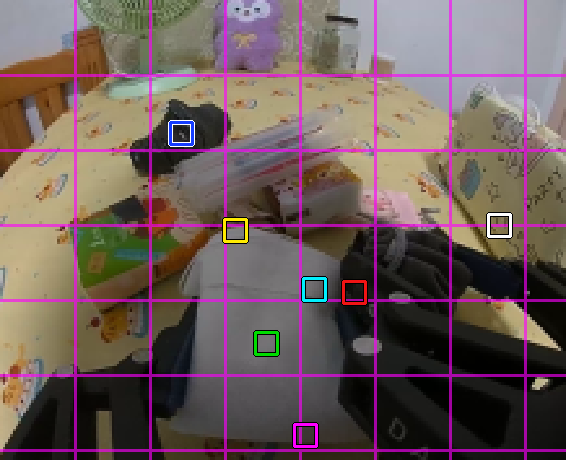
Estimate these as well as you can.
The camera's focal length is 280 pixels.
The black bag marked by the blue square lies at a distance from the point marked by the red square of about 17.9 cm.
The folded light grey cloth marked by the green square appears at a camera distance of 8.5 cm.
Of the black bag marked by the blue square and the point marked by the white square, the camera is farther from the black bag marked by the blue square.
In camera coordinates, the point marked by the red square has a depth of 10.0 cm.
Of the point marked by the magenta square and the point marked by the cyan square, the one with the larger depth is the point marked by the cyan square.
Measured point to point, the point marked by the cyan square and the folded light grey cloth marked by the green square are 3.2 cm apart.
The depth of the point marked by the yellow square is 11.9 cm.
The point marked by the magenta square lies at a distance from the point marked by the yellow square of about 8.7 cm.
